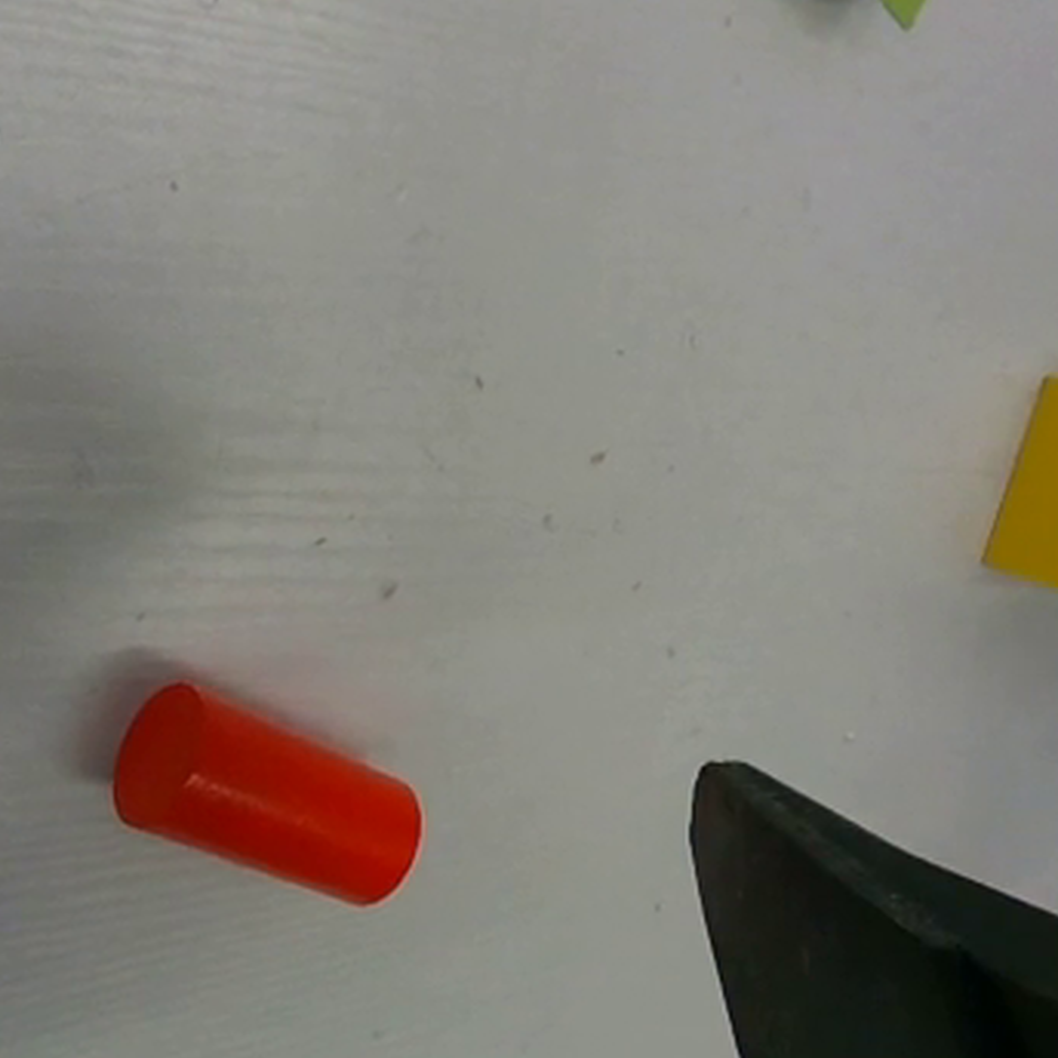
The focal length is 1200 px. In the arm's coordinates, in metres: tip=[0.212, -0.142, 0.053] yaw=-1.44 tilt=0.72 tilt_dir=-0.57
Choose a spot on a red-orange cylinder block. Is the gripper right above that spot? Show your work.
Red-orange cylinder block: at (213, 776)
Where the gripper would land: (180, 720)
Offset right in the image: about 0.003 m
Offset up in the image: about -0.007 m
Image right, in the arm's axes = (cos(yaw), sin(yaw)) = (cos(-1.44), sin(-1.44)) = (0.130, -0.991)
Image up, in the arm's axes = (-sin(yaw), cos(yaw)) = (0.991, 0.130)
Move = offset right * image right + offset up * image up = 0.003 * (0.130, -0.991) + (-0.007) * (0.991, 0.130) = (-0.007, -0.004) m
Target = tip + move = (0.212, -0.142) + (-0.007, -0.004) = (0.205, -0.146) m
Distance to move = sqrt((-0.007)^2 + (-0.004)^2) = 0.008 m
Lined up (within 0.02 m)? 0.008 < 0.02, so yes
